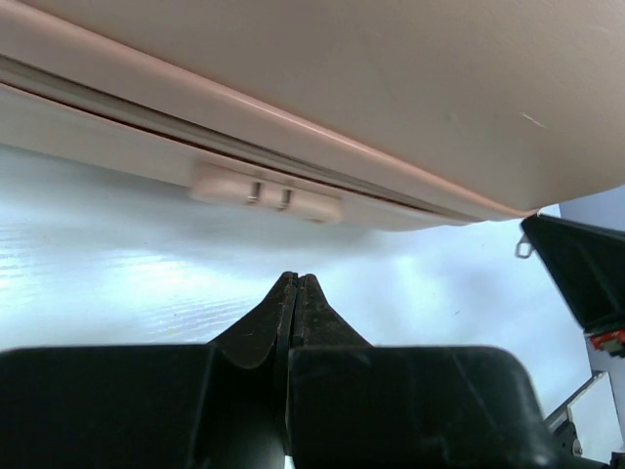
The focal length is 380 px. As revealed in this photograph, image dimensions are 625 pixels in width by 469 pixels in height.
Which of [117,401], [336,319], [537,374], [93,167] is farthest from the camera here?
[537,374]

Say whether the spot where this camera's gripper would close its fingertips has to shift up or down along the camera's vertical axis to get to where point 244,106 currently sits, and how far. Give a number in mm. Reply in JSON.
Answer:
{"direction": "up", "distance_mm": 59}

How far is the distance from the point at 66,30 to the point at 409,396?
115mm

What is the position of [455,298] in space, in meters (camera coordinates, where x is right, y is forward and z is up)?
(0.154, 0.416, -0.065)

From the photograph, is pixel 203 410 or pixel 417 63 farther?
pixel 417 63

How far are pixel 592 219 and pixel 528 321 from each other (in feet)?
0.940

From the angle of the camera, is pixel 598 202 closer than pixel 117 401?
No

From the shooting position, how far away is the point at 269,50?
0.346 feet

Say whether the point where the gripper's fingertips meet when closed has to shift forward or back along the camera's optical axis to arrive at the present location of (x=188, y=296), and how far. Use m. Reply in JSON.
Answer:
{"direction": "forward", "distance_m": 0.083}

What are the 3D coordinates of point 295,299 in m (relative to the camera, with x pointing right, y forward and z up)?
(-0.006, 0.113, -0.018)

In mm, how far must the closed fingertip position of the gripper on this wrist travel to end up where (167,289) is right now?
113

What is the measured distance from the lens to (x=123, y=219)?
0.217 meters

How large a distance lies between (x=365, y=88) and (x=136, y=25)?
6.8 centimetres

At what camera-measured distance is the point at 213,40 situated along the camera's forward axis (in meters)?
0.101

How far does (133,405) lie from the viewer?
30mm

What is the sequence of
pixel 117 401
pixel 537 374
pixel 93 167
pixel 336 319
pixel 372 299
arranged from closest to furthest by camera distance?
pixel 117 401, pixel 336 319, pixel 93 167, pixel 372 299, pixel 537 374

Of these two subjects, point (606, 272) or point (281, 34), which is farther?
point (606, 272)

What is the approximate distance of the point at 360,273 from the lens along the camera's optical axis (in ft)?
1.085

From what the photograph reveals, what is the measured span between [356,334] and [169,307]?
0.168 m

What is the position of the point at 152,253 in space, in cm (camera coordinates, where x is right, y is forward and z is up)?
(-9.6, 22.4, -0.8)

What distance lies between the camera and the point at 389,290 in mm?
349

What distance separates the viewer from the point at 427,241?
15.72 inches

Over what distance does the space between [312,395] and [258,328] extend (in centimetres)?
6.2

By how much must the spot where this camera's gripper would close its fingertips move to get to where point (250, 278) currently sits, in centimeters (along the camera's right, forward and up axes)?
(-3.9, 11.2, -1.1)

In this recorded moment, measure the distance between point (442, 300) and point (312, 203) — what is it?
10.16 inches

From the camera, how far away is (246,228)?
266 millimetres

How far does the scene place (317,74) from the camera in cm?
11.5
